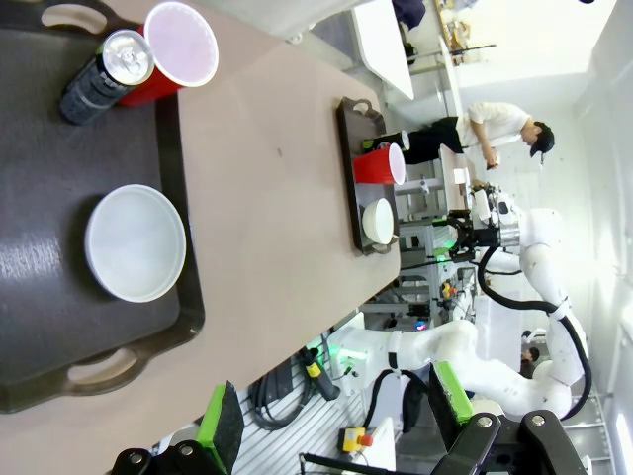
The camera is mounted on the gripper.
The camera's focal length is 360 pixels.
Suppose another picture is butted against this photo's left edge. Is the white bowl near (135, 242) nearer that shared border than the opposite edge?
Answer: yes
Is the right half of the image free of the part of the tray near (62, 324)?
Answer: yes
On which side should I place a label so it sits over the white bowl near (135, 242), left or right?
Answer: left
